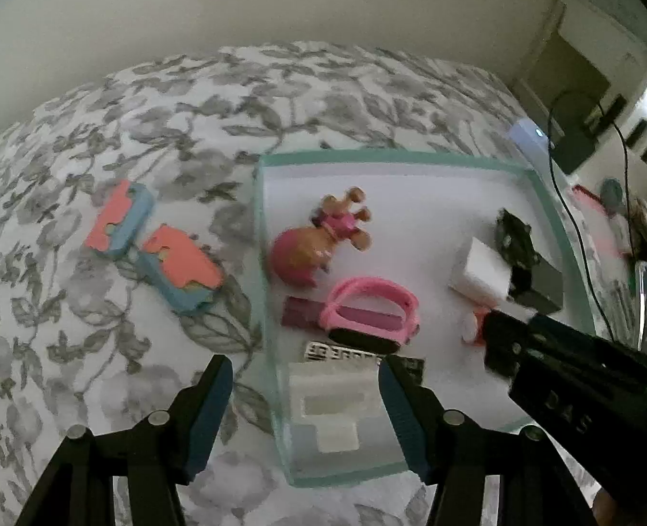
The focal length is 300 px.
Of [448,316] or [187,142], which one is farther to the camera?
[187,142]

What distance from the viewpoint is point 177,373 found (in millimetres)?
176

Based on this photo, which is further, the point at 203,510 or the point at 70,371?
the point at 70,371

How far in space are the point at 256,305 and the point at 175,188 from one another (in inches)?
5.30

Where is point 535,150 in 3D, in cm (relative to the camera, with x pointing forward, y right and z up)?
(30.0, 28.5, 15.6)

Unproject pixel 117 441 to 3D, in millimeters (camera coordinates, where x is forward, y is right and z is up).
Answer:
(59, -60, -51)

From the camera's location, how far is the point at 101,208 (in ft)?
0.734

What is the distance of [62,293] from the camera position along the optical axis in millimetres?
186

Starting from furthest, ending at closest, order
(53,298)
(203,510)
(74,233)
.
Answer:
(74,233) > (53,298) > (203,510)

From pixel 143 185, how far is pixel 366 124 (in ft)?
0.750

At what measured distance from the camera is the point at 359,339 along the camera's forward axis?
168 mm

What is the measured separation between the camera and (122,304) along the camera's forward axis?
0.190 meters

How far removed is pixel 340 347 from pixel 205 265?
105 mm

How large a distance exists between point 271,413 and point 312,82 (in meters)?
0.354

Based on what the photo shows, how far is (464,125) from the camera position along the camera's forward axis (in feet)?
1.031

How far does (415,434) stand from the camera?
0.073 metres

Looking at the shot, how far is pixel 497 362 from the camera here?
5.29 inches
